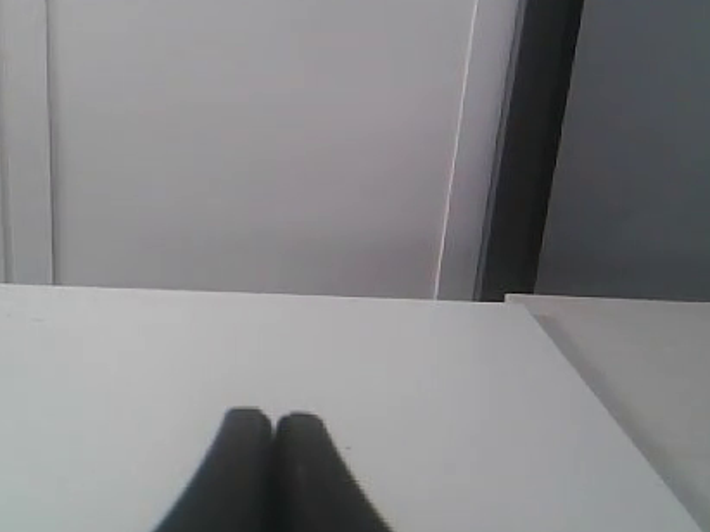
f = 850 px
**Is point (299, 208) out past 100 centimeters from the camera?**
no

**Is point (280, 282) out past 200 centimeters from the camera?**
no

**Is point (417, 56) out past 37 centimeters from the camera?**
yes

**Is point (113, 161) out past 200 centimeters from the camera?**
no

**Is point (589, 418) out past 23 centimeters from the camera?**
yes

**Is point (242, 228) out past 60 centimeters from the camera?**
yes

